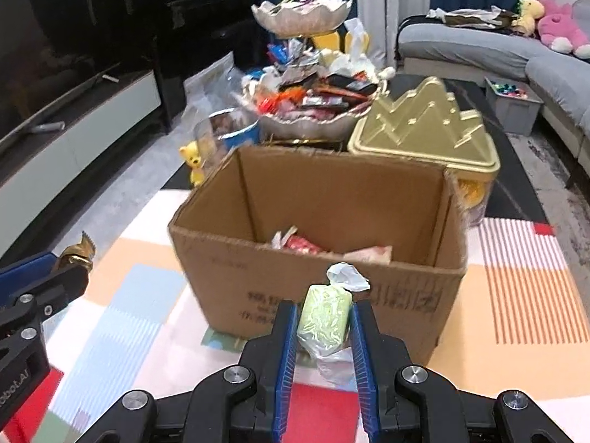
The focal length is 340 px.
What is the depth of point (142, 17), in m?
1.323
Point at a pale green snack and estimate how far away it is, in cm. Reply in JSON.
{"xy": [323, 317], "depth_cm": 11.5}
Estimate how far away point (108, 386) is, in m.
0.285
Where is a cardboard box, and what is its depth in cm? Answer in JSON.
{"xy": [347, 203], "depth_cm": 36.4}
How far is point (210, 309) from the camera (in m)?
0.302
